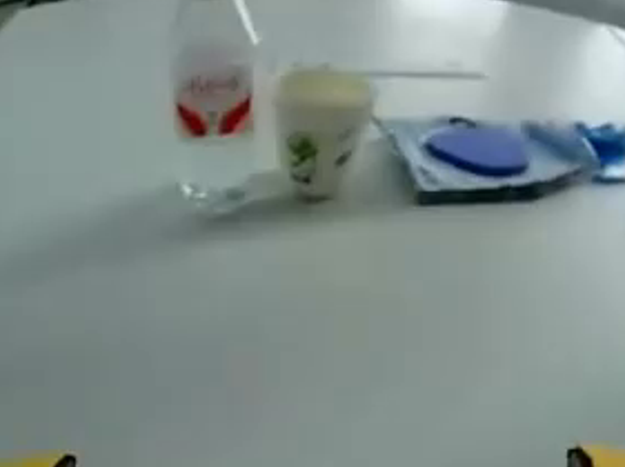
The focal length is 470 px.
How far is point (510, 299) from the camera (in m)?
0.295
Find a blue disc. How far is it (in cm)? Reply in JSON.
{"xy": [481, 150], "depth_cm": 41.1}
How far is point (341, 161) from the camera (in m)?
0.331
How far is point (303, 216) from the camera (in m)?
0.337
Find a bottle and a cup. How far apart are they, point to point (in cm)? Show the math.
Bottle: at (214, 38), depth: about 24.6 cm
Cup: at (323, 105), depth: about 29.5 cm
Offset in the image plane: about 6.9 cm
Depth offset = 29.5 - 24.6 = 4.9 cm
Distance = sqrt(offset in the image plane^2 + depth offset^2) = sqrt(6.9^2 + 4.9^2) = 8.5 cm
